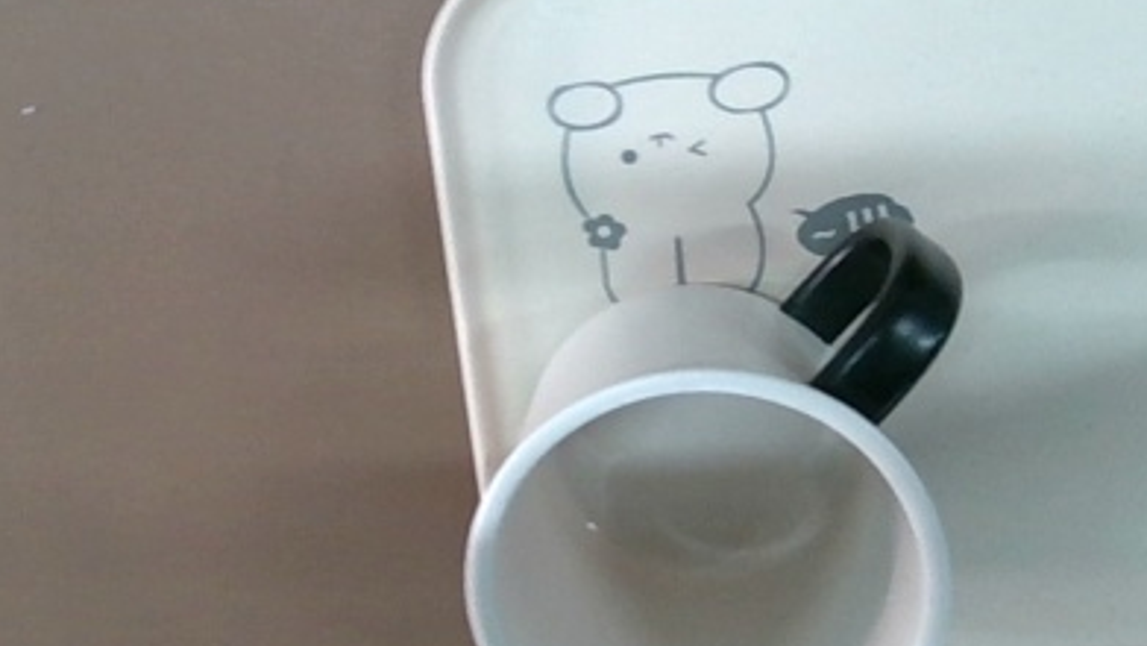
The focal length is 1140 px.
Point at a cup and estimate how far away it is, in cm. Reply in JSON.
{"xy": [702, 527], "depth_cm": 31.4}
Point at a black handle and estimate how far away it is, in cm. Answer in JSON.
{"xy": [890, 277], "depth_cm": 22.8}
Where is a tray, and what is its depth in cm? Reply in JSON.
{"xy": [1113, 77], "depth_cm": 26.8}
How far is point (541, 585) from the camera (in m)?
0.27
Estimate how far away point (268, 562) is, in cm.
34.2
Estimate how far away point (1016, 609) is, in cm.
30.7
